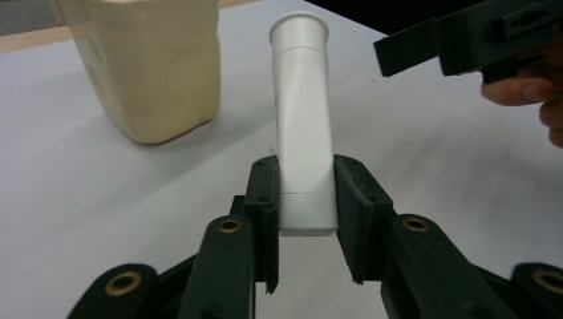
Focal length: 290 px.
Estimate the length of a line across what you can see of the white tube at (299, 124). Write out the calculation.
Physical size ≈ 1.7 cm
Endpoints: (278, 125), (328, 123)
Size in pixels = √((328 − 278)² + (125 − 123)²) = 50 px
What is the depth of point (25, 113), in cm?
24.7
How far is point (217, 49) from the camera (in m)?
0.215
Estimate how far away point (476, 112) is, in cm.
34.1
